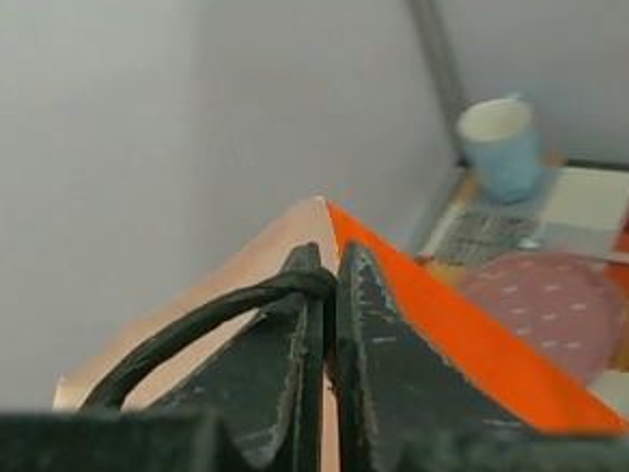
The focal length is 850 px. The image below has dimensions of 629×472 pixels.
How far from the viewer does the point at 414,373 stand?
0.297 ft

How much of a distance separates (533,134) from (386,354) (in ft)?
3.14

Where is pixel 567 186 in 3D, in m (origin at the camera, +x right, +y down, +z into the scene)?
(0.311, -0.061, 1.029)

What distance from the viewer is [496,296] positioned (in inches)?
36.77

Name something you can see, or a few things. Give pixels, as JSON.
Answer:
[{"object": "orange bag", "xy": [502, 352]}]

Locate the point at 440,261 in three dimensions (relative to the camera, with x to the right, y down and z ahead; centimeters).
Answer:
(15.0, 2.9, 101.1)

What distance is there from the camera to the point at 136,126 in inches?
28.06

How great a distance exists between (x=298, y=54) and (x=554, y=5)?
0.31 meters

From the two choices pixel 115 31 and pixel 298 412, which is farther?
pixel 115 31

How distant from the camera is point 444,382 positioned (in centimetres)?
8.9

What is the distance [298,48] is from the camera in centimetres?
86.7

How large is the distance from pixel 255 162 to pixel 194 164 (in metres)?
0.08

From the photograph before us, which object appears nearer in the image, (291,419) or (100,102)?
(291,419)

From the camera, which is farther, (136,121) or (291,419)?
(136,121)

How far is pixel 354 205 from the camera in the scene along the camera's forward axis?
0.99 m

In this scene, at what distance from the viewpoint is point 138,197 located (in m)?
0.73

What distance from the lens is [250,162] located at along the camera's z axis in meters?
0.84

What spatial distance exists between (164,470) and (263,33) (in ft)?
2.69
